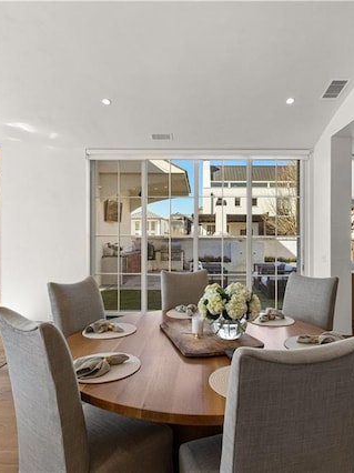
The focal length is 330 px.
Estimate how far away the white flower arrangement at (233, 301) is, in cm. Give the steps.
Edges: (197, 304), (260, 303)
Real size ≈ 32.4 cm
Size in pixels = sqrt((260 - 197)^2 + (304 - 303)^2) = 63 px
Depth = focal length * real size / size in pixels = 330 * 32.4 / 63 = 169.7 cm
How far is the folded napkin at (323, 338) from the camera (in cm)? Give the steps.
Edges: (296, 342), (344, 336)
Real size ≈ 24.7 cm
Size in pixels = sqrt((344 - 296)^2 + (342 - 336)^2) = 48 px
Depth = focal length * real size / size in pixels = 330 * 24.7 / 48 = 169.8 cm
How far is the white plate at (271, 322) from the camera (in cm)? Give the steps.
Edges: (251, 323), (295, 321)
Real size ≈ 28.9 cm
Size in pixels = sqrt((295 - 251)^2 + (323 - 321)^2) = 44 px
Depth = focal length * real size / size in pixels = 330 * 28.9 / 44 = 216.8 cm
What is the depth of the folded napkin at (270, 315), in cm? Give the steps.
Edges: (256, 320), (284, 316)
Real size ≈ 19.7 cm
Size in pixels = sqrt((284 - 256)^2 + (320 - 316)^2) = 28 px
Depth = focal length * real size / size in pixels = 330 * 19.7 / 28 = 232.2 cm
